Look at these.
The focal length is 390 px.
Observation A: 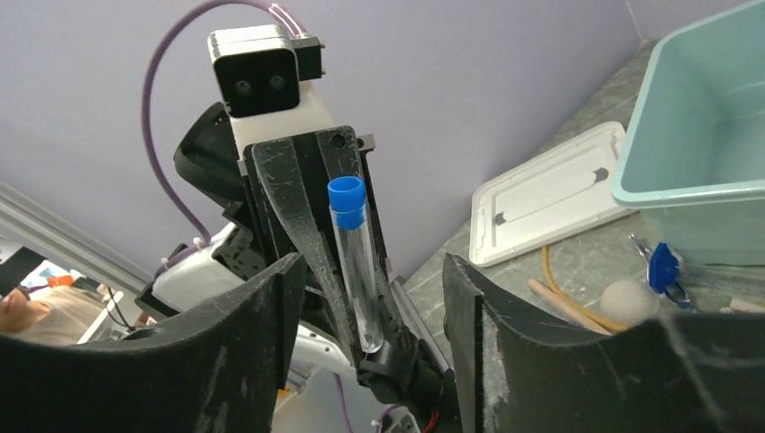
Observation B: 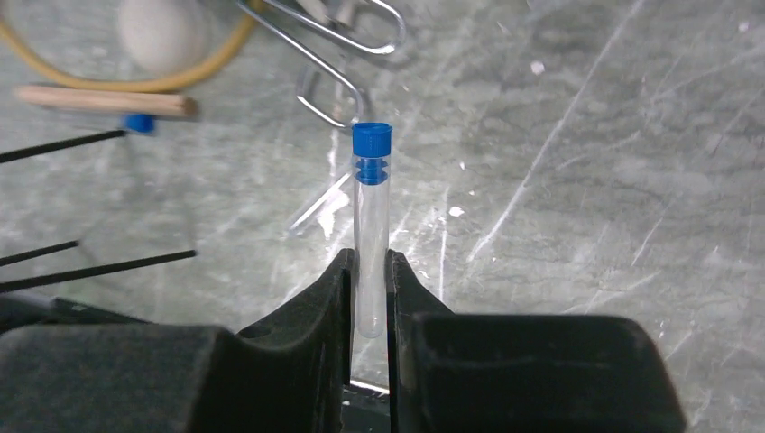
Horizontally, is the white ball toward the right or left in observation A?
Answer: right
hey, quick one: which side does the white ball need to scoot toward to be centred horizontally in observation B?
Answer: right
